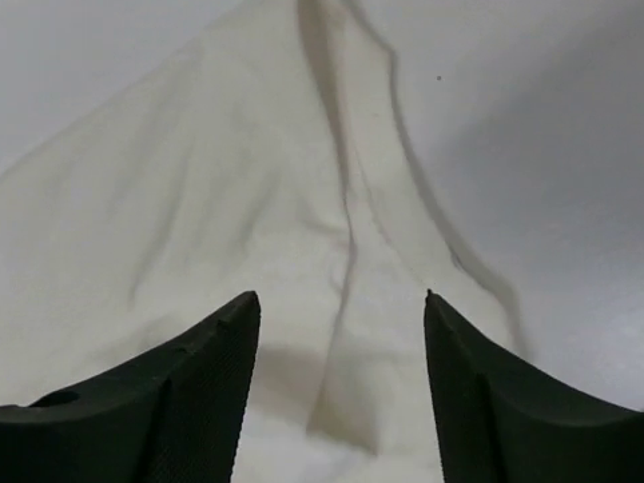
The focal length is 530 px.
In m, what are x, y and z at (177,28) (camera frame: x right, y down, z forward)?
(-0.067, -0.100, 0.248)

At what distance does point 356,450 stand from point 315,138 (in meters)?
0.159

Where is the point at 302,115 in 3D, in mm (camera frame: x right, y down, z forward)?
(-9, -58, 243)

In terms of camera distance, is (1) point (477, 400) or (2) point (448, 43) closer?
(1) point (477, 400)

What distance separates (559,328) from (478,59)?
128mm

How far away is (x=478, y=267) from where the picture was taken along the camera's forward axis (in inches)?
9.38

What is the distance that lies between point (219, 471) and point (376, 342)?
15.0 cm

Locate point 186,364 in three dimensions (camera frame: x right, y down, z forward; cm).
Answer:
(-2.4, 2.2, 9.5)

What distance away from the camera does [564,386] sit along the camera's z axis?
0.266ft

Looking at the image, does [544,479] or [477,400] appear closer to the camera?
[544,479]

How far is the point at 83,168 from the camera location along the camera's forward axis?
0.274m

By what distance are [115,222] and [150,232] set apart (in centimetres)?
2.0

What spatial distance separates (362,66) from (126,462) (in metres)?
0.199

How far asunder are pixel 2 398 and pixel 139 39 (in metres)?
0.219

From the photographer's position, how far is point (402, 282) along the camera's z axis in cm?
24.8

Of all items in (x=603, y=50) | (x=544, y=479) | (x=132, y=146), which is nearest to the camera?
(x=544, y=479)

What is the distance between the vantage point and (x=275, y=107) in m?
0.245

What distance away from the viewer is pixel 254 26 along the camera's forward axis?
0.787ft

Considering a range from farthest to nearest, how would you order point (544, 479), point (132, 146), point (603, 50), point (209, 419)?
1. point (132, 146)
2. point (603, 50)
3. point (209, 419)
4. point (544, 479)

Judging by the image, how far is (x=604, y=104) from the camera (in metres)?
0.213

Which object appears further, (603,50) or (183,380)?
(603,50)

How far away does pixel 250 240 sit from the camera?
26.1cm

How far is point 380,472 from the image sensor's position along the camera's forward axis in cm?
26.9
